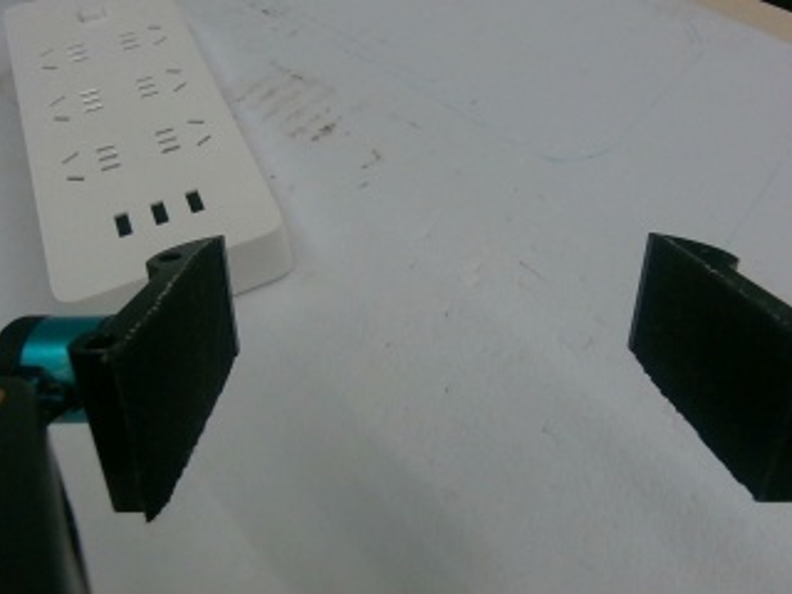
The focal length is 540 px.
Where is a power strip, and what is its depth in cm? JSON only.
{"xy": [144, 172], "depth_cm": 22.2}
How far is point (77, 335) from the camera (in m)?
0.08
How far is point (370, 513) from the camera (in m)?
0.18
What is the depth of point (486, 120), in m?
0.29
